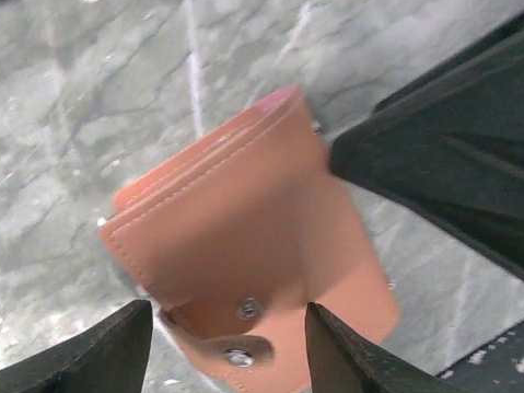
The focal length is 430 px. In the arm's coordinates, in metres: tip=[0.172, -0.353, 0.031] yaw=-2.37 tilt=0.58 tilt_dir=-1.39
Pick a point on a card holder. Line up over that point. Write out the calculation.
Card holder: at (240, 232)
Going straight down, the gripper lands at: (246, 311)
Error right in the image ≈ -0.002 m
Error up in the image ≈ 0.030 m
Image right, in the arm's axes = (cos(yaw), sin(yaw)) = (cos(-2.37), sin(-2.37)) = (-0.717, -0.697)
Image up, in the arm's axes = (-sin(yaw), cos(yaw)) = (0.697, -0.717)
Move = error right · image right + error up · image up = -0.002 · (-0.717, -0.697) + 0.030 · (0.697, -0.717) = (0.022, -0.020) m
New position = tip + move = (0.172, -0.353) + (0.022, -0.020) = (0.194, -0.373) m
Length of the move = √(0.022² + (-0.020)²) = 0.030 m
Already lined up (within 0.02 m)? 0.030 ≥ 0.02, so no
